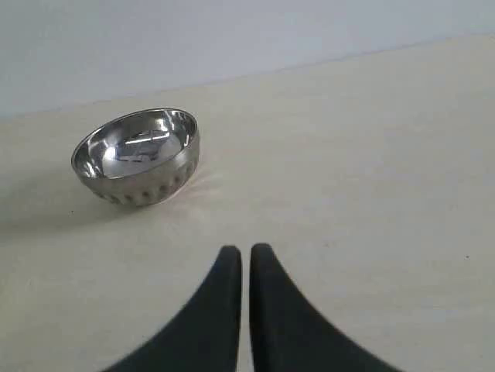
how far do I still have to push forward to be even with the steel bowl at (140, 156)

Looks like 34.0 centimeters.

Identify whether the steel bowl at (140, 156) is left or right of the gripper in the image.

Pretty sure it's left.

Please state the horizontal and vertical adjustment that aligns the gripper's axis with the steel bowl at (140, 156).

Move the gripper 12.4 centimeters to the left and 7.5 centimeters down.

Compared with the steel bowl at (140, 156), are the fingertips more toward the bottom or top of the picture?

The fingertips are closer to the bottom edge than the steel bowl at (140, 156).

